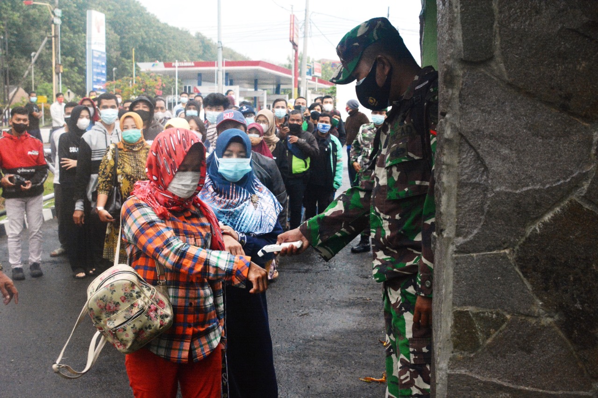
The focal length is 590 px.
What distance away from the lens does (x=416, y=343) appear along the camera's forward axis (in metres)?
2.38

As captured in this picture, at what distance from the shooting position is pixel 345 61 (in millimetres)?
2695

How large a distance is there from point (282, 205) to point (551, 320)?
378 cm

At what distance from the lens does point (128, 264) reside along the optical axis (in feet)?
9.19

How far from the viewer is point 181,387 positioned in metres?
2.88

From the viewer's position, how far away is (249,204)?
12.2 ft

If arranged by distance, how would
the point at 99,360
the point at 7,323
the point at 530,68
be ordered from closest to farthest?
the point at 530,68
the point at 99,360
the point at 7,323

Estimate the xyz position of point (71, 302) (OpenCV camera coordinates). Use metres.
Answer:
(-2.35, 1.07, 6.06)

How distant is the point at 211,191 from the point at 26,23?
2054 inches

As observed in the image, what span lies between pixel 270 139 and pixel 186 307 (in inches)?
215

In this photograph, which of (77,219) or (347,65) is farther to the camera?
(77,219)

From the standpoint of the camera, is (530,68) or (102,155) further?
(102,155)

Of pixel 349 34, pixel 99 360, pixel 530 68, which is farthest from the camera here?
pixel 99 360

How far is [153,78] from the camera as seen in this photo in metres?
41.9

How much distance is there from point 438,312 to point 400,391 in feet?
2.32

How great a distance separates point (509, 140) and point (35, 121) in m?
9.71

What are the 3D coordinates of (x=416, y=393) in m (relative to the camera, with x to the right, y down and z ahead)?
(0.48, 0.79, 2.39)

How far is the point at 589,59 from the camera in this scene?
162 cm

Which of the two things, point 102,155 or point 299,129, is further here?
point 299,129

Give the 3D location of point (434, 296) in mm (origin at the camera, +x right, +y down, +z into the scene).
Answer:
(456, 328, 1977)

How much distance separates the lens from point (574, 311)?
1688 mm

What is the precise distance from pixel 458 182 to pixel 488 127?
0.59ft

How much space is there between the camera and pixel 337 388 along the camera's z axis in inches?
158
